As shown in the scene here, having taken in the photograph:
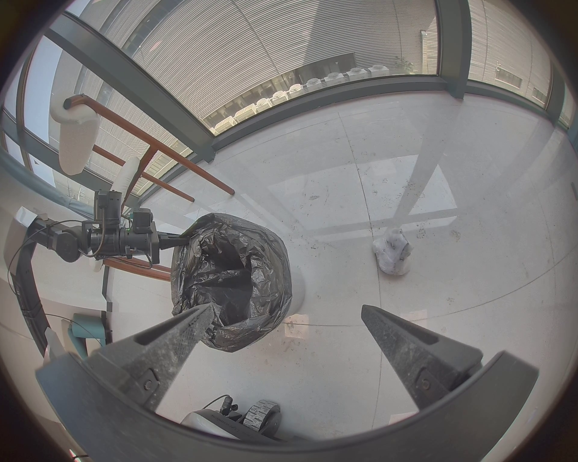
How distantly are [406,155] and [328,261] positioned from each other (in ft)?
1.461

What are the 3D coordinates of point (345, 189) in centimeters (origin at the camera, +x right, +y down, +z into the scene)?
(18.1, -13.6, 48.1)

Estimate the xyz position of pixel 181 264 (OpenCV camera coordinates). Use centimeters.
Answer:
(-22.5, 7.0, 28.4)

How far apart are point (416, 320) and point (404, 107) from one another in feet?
2.620

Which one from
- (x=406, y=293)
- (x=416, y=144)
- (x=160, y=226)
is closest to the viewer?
(x=406, y=293)

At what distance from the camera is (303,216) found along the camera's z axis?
1.679ft

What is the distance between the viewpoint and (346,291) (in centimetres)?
38.9

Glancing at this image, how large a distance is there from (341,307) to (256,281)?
0.276 meters

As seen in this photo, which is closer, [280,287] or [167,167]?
[280,287]

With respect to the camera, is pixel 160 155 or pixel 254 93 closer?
pixel 254 93

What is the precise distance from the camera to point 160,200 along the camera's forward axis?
111.0cm

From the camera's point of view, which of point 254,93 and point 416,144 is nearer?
point 416,144

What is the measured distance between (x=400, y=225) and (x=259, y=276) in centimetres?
39.6

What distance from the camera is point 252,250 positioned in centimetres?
23.6

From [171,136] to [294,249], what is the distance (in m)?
1.137

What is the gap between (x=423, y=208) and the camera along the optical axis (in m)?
0.360

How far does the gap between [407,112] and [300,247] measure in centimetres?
71.3

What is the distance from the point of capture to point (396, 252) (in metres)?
0.308

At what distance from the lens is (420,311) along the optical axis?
29.0 cm

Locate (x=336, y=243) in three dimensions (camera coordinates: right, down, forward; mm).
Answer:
(137, 36, 442)

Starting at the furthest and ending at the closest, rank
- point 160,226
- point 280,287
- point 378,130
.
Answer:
point 160,226
point 378,130
point 280,287

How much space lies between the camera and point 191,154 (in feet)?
3.325

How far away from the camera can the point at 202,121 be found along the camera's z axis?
0.768 meters
